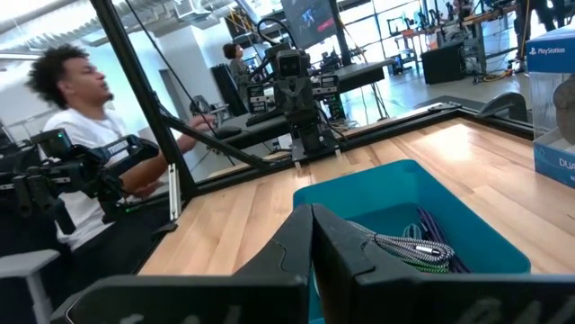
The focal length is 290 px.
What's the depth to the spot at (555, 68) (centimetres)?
approx. 33.6cm
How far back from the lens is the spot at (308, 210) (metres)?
approx. 0.096m
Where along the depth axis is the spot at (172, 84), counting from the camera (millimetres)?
approx. 4260mm
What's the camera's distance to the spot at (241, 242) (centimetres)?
approx. 50.3cm
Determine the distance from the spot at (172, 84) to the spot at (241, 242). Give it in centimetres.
approx. 428.0cm
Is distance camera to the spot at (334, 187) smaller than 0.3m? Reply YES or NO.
NO
